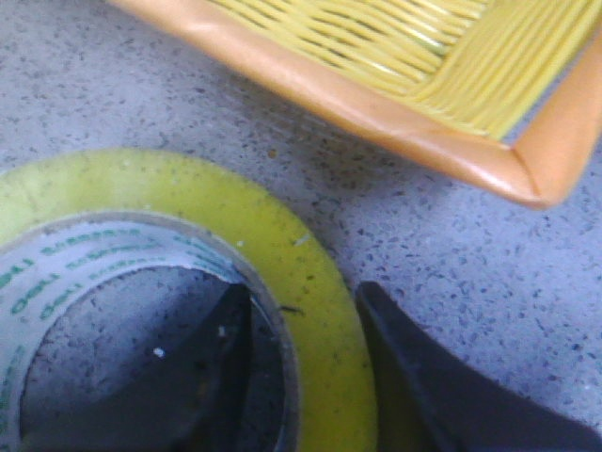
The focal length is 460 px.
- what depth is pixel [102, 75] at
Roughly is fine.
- 17cm
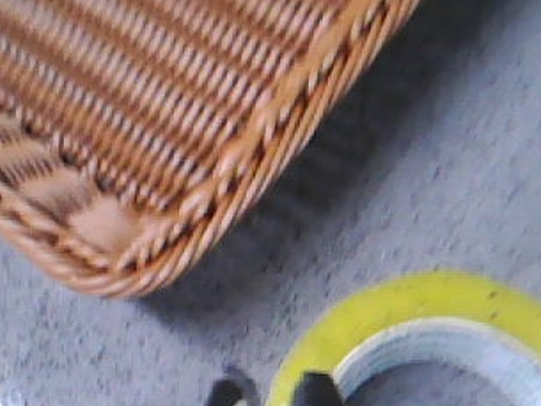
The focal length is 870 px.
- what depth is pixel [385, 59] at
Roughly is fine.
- 36cm
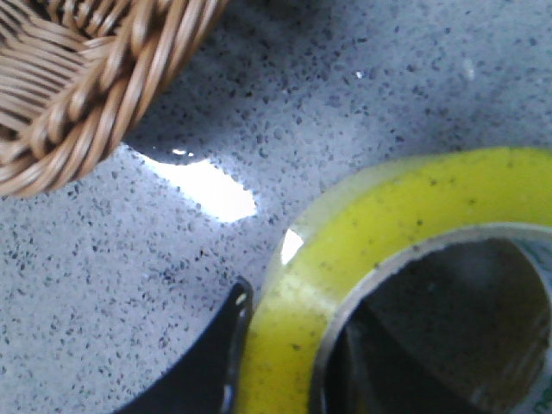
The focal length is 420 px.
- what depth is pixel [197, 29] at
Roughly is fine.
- 9cm
